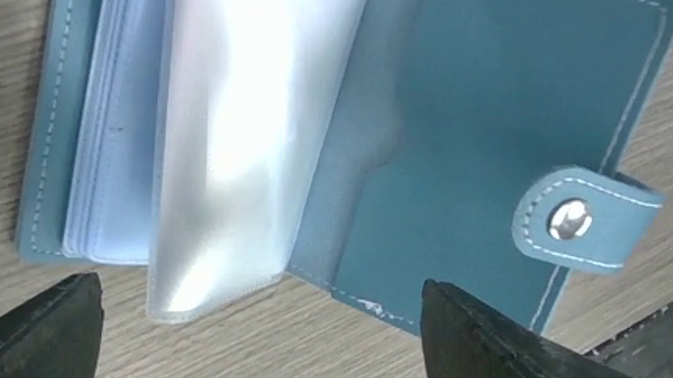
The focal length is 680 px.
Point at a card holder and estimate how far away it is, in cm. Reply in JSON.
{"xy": [470, 194], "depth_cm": 17.8}
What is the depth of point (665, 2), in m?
0.15
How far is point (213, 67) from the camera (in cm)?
15.8
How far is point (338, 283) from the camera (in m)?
0.20
